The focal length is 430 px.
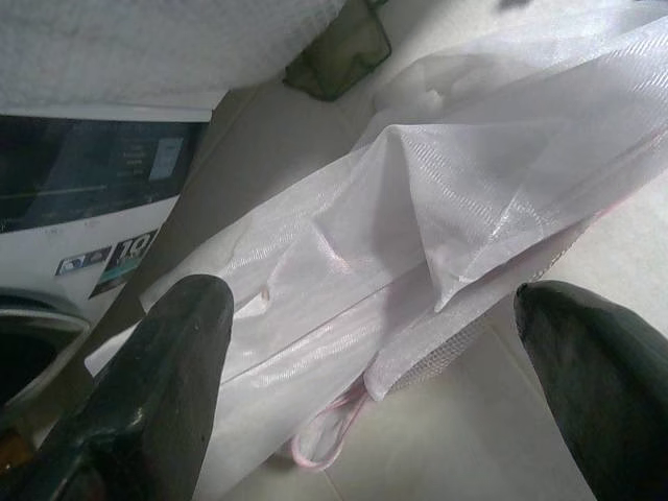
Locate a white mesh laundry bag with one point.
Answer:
(439,208)

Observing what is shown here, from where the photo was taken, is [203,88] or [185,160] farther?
[185,160]

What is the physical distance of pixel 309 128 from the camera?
45.1cm

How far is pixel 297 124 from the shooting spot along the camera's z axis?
1.501 ft

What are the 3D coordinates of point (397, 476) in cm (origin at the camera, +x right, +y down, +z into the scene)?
(5.9, 23.2, 43.2)

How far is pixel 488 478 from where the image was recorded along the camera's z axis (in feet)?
1.272

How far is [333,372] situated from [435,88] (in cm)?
25.6

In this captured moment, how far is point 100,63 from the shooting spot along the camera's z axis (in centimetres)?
19.8

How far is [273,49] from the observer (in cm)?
29.0

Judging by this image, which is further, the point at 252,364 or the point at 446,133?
the point at 252,364

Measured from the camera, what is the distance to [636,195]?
0.316m

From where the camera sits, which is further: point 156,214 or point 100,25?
point 156,214

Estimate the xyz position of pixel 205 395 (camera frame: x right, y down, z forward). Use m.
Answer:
(-0.025, 0.027, 0.079)

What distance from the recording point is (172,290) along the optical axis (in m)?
0.089

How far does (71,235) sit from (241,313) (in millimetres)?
143

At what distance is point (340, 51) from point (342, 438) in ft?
1.284

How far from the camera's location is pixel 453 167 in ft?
0.811

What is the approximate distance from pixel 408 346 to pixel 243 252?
16.3 cm
